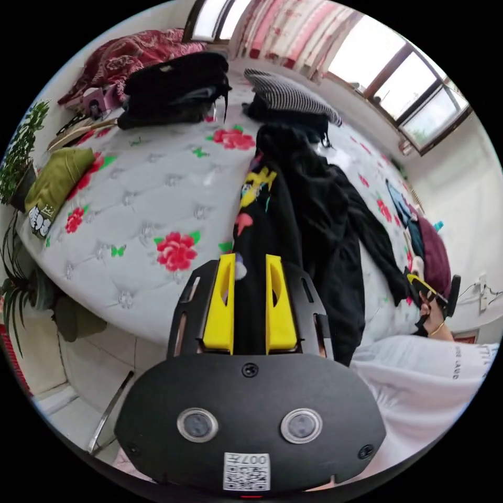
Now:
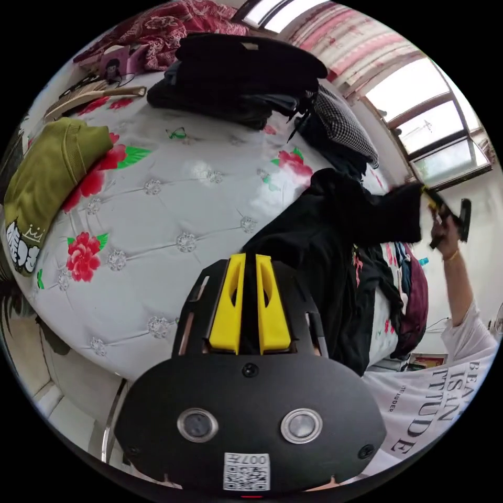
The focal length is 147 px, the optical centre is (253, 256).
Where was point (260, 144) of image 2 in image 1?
[198, 131]
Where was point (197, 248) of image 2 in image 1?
[134, 201]
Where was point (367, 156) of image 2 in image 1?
[319, 115]
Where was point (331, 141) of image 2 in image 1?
[271, 110]
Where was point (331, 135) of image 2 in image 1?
[269, 104]
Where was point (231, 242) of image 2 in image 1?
[157, 194]
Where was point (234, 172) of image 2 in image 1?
[170, 153]
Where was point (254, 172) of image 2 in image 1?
[186, 149]
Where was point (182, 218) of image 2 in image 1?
[129, 187]
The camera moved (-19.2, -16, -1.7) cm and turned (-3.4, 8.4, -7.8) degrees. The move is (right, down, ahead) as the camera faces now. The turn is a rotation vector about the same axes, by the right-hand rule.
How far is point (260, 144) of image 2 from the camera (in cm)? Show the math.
Same point in image 1: (198, 131)
Lens distortion: too large to triangulate
Depth ≈ 32.8 cm
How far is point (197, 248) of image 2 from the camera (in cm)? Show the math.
Same point in image 1: (134, 201)
Lens distortion: too large to triangulate
Depth ≈ 22.0 cm
